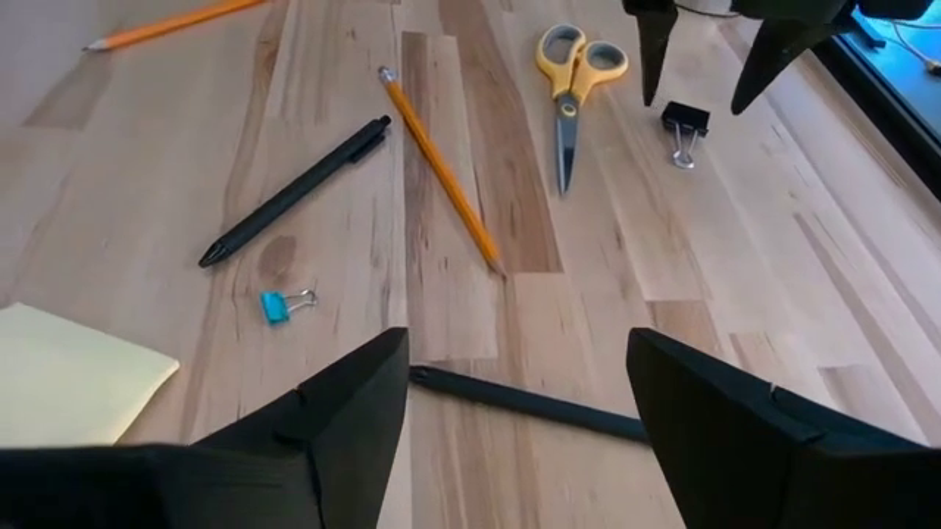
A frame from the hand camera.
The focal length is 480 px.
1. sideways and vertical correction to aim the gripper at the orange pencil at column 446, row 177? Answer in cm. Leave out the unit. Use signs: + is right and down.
-3.2, -0.4
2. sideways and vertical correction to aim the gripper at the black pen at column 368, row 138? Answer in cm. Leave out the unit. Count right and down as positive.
-8.1, -2.6
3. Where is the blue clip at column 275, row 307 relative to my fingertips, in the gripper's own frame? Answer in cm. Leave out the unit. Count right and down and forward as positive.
-10.8, 4.2, 11.1
